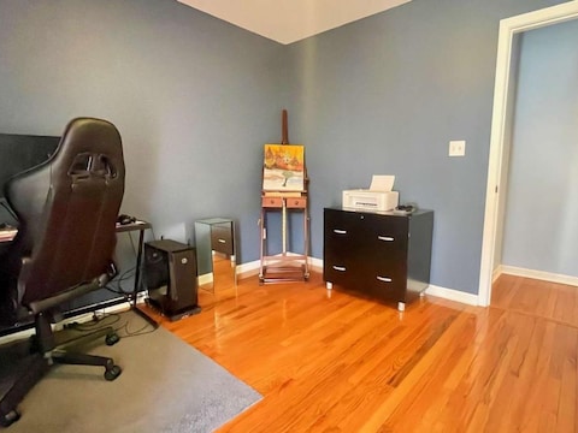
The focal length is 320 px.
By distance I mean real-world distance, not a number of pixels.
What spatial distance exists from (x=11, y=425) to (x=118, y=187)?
1048 millimetres

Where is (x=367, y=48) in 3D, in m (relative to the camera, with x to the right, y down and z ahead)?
(0.70, -1.47, 2.76)

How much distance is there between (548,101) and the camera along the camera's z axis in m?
2.67

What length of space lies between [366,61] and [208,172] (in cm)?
171

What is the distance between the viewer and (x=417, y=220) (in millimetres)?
2255

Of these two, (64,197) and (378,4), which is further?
(378,4)

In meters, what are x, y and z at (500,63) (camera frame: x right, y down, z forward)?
(1.44, -1.04, 2.06)

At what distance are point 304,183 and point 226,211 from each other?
0.79 metres

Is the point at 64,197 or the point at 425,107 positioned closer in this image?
the point at 64,197

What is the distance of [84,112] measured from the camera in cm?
226

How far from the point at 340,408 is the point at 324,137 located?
7.99 ft

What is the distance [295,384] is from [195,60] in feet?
8.34

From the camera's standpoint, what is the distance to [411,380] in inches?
60.4

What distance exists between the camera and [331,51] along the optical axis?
302cm

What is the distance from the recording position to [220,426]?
1334 mm

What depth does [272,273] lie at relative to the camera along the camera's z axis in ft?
10.2

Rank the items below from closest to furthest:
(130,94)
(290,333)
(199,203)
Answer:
(290,333)
(130,94)
(199,203)

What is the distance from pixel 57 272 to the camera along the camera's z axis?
1435 millimetres

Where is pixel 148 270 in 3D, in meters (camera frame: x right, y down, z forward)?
(-1.05, 0.41, 2.55)

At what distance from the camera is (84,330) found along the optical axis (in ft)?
7.22

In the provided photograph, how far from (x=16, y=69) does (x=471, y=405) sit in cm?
300

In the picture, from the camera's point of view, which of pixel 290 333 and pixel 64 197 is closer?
pixel 64 197

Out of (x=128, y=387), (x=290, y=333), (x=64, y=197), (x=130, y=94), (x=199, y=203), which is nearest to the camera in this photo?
(x=64, y=197)
